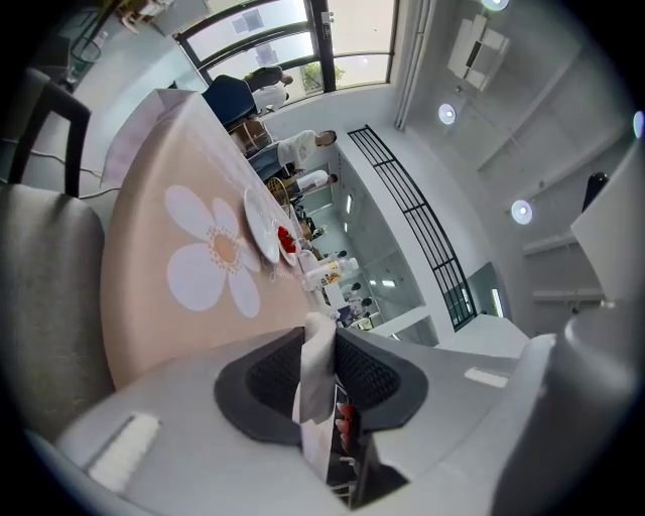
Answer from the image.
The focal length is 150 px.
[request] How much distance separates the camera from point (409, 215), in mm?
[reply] 3306 millimeters
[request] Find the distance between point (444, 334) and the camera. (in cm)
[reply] 256.2 centimeters
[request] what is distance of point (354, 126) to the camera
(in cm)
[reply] 374.8 centimeters
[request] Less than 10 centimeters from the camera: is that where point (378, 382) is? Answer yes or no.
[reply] Yes
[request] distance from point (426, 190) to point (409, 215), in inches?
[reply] 35.0 inches
